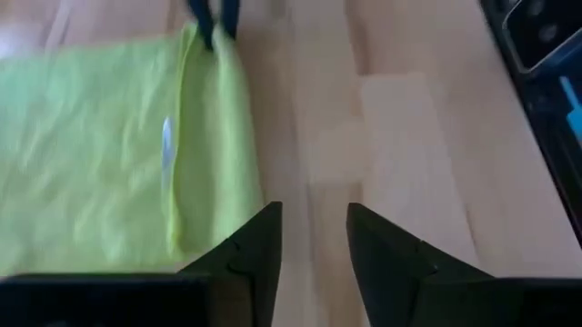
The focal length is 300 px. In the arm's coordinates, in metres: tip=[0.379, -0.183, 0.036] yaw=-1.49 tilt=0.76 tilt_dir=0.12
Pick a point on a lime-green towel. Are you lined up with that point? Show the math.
Lime-green towel: at (130, 187)
Where the gripper would land, going straight down: (317, 239)
Gap right in the image ≈ -0.106 m
Gap up in the image ≈ 0.030 m
Image right, in the arm's axes = (cos(yaw), sin(yaw)) = (cos(-1.49), sin(-1.49)) = (0.081, -0.997)
Image up, in the arm's axes = (-sin(yaw), cos(yaw)) = (0.997, 0.081)
Move = gap right · image right + gap up · image up = -0.106 · (0.081, -0.997) + 0.030 · (0.997, 0.081) = (0.021, 0.108) m
New position = tip + move = (0.379, -0.183) + (0.021, 0.108) = (0.400, -0.075) m
Distance to move = √(0.021² + 0.108²) = 0.110 m
Lined up (within 0.02 m)? 0.110 ≥ 0.02, so no
